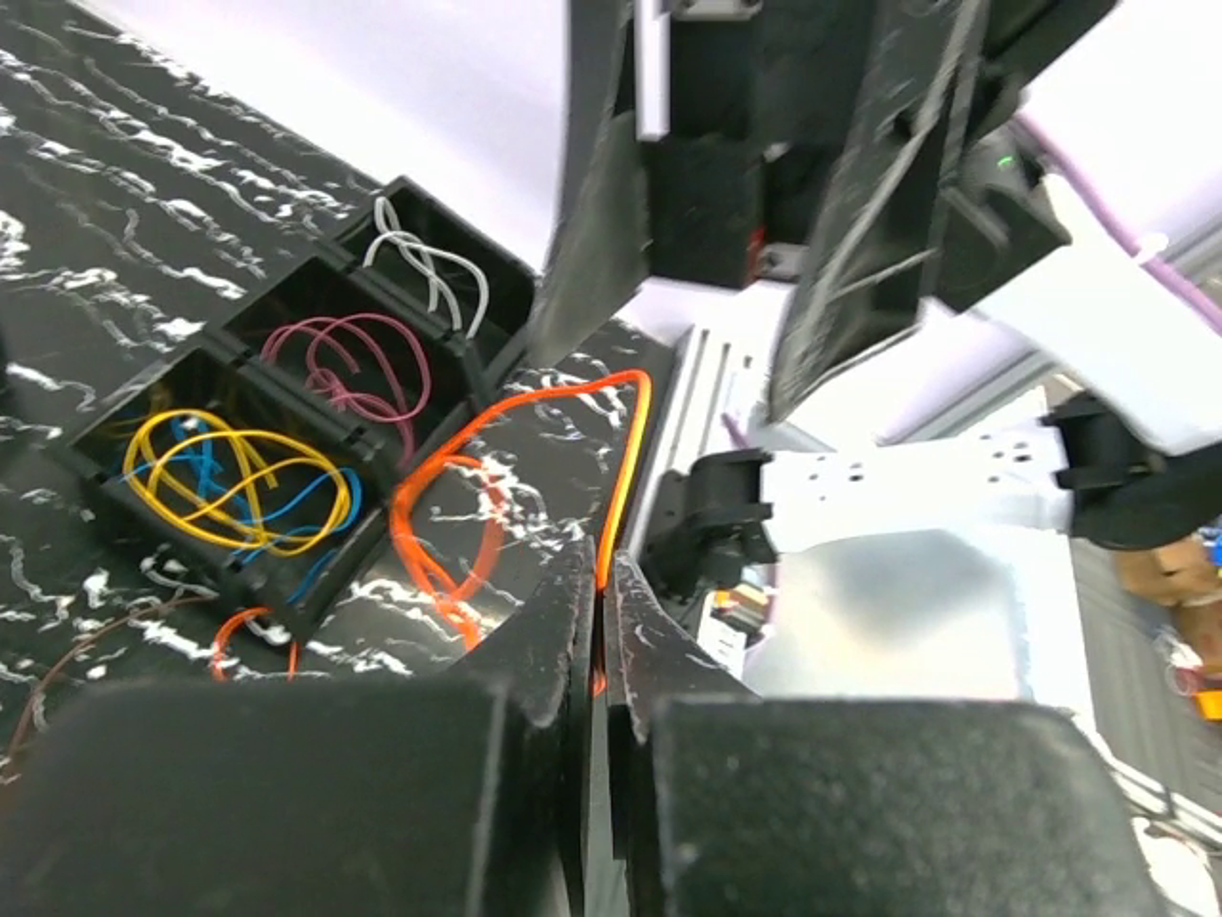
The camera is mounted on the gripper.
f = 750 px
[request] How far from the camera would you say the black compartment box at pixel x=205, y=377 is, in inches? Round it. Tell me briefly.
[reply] The black compartment box at pixel x=205, y=377 appears at a camera distance of 20 in.
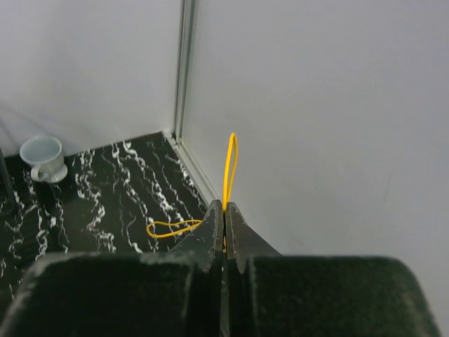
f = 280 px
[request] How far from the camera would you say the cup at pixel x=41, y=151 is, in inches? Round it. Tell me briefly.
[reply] The cup at pixel x=41, y=151 appears at a camera distance of 26 in.
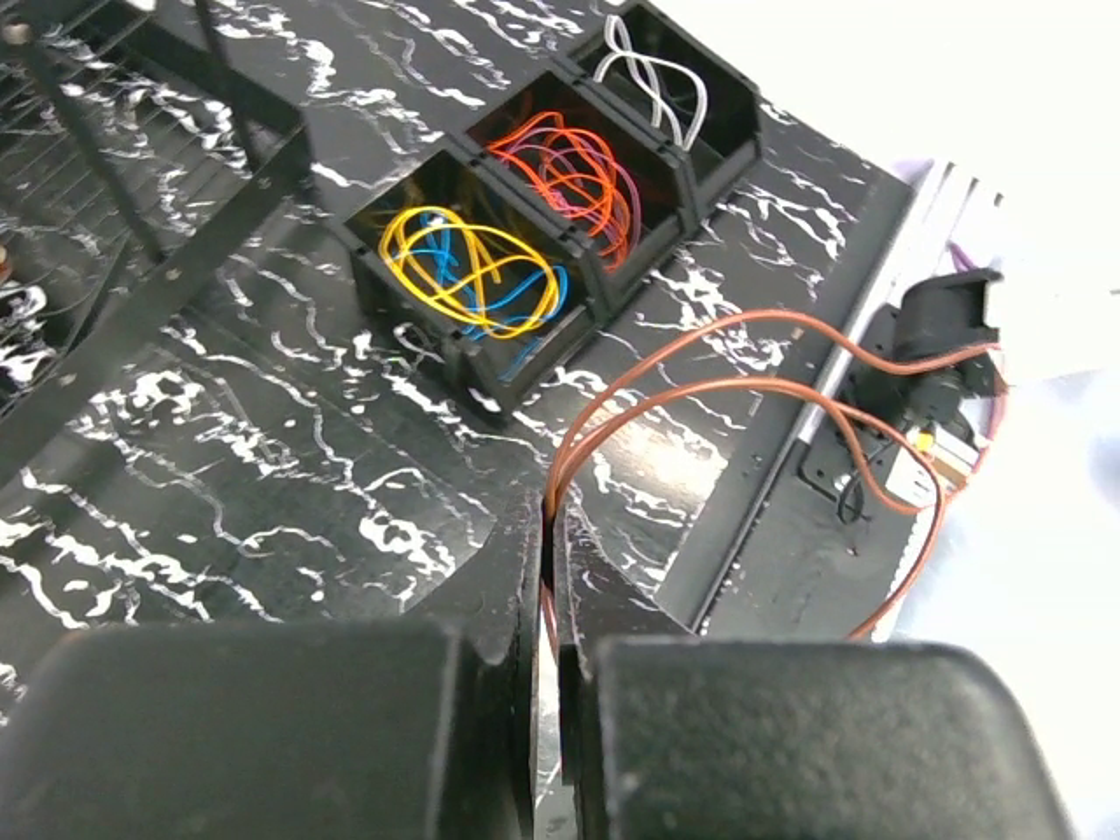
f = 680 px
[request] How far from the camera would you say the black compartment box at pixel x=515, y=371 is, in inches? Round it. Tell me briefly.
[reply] The black compartment box at pixel x=515, y=371 appears at a camera distance of 19 in.
